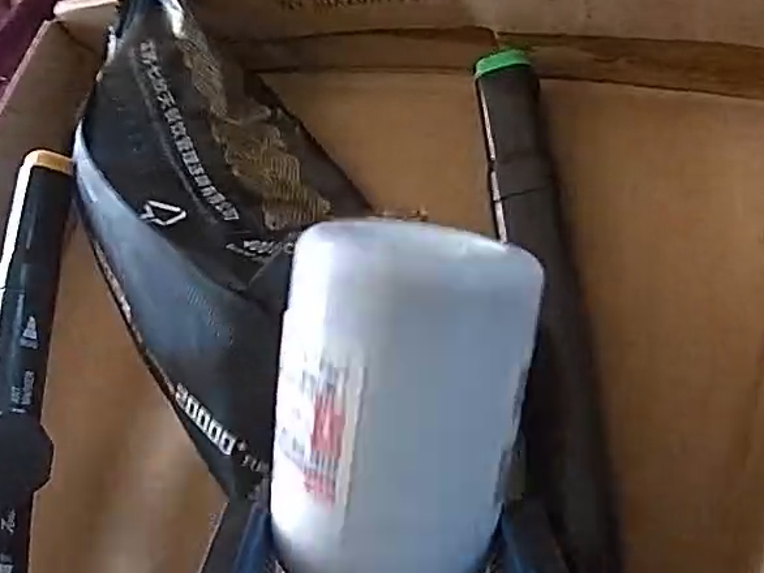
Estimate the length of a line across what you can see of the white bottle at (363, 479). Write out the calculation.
Actual span ≈ 3.3 cm
Opposite edges: (271, 464), (505, 502)
Apparent span = √((505 − 271)² + (502 − 464)²) = 237 px
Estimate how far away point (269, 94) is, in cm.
17.8
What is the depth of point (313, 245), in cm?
10.2
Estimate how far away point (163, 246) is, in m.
0.15
